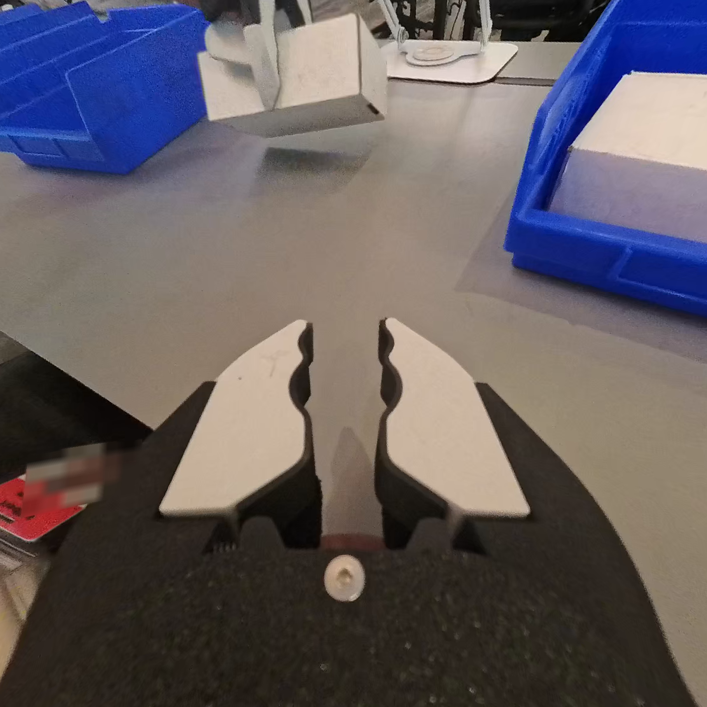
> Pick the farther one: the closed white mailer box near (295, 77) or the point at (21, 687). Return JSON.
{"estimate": "closed white mailer box near (295, 77)"}
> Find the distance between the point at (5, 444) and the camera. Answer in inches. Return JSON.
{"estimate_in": 10.8}
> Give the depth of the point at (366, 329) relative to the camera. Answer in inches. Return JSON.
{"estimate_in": 9.1}
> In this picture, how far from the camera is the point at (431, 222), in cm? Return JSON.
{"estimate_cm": 29.2}
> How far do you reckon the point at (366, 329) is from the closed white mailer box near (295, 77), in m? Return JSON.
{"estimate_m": 0.233}
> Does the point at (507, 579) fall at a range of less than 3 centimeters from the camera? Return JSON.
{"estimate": false}
